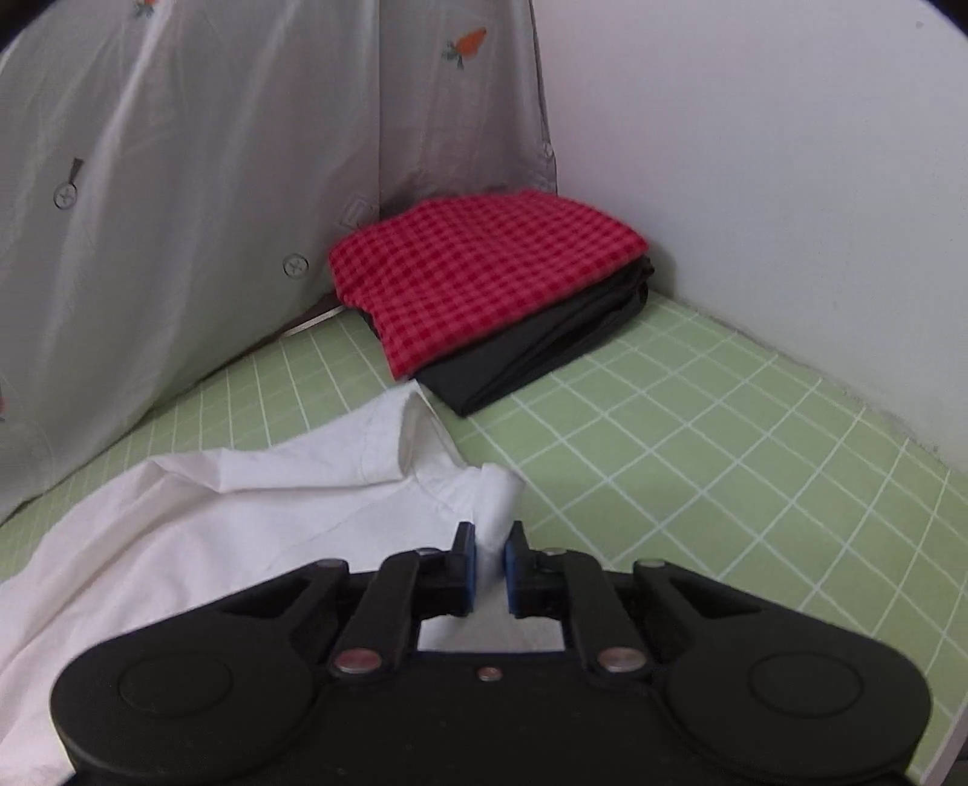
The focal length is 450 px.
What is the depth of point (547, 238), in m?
0.408
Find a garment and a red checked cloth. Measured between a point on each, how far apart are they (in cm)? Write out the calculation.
Garment: at (485, 372), depth: about 34.3 cm
Red checked cloth: at (452, 271), depth: about 39.8 cm
Gap in the image plane: about 10.5 cm
Depth gap = 39.8 - 34.3 = 5.5 cm
Total distance = sqrt(gap in the image plane^2 + depth gap^2) = sqrt(10.5^2 + 5.5^2) = 11.9 cm
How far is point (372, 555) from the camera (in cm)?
21.7
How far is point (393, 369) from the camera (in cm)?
37.3
